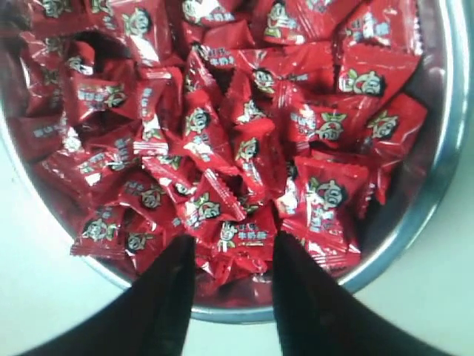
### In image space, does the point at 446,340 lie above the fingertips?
no

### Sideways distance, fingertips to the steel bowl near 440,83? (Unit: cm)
7.5 cm to the right

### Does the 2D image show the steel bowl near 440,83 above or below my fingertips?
above

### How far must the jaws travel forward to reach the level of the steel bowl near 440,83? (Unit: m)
0.033 m

